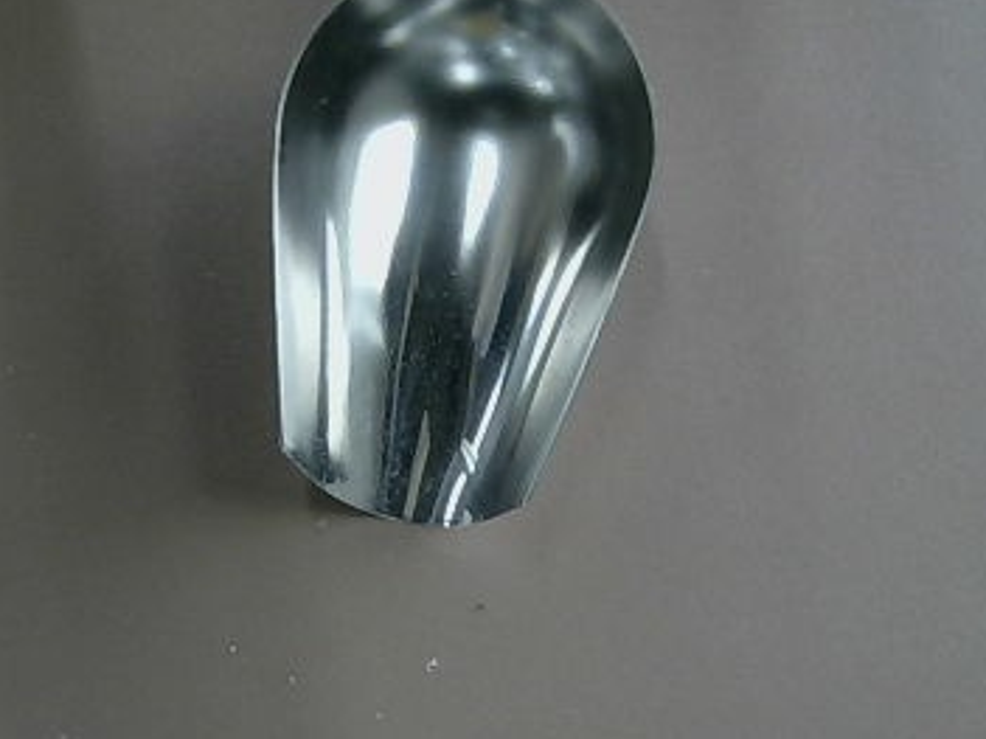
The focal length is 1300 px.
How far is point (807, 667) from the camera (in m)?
0.361
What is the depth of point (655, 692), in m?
0.362
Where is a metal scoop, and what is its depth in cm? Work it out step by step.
Pixel: (453, 273)
Opposite edges: (273, 177), (650, 177)
Apparent size = 650 − 273 = 377 px
Physical size ≈ 9.6 cm
Depth = focal length × physical size ÷ apparent size = 1300 × 9.6 ÷ 377 = 33.1 cm
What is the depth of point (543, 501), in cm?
36.5
